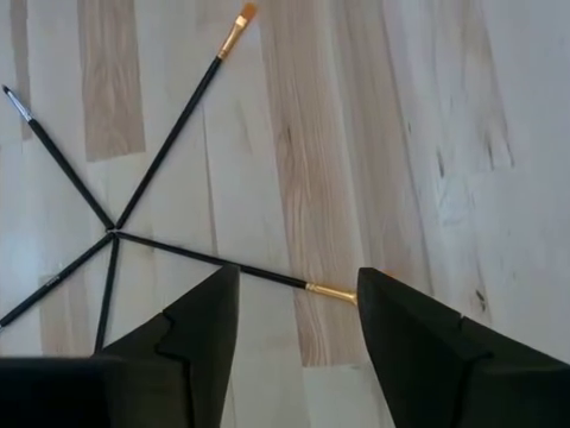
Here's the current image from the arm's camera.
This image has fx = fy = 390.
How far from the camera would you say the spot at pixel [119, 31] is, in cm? 27.0 cm.
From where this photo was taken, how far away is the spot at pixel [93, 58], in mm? Roughly 271 mm from the viewpoint.
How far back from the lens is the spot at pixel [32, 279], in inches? I'd say 10.2 in.
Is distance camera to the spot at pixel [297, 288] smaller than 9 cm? no
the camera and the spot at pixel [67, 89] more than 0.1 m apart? yes
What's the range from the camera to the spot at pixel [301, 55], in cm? The spot at pixel [301, 55] sits about 24.5 cm away.
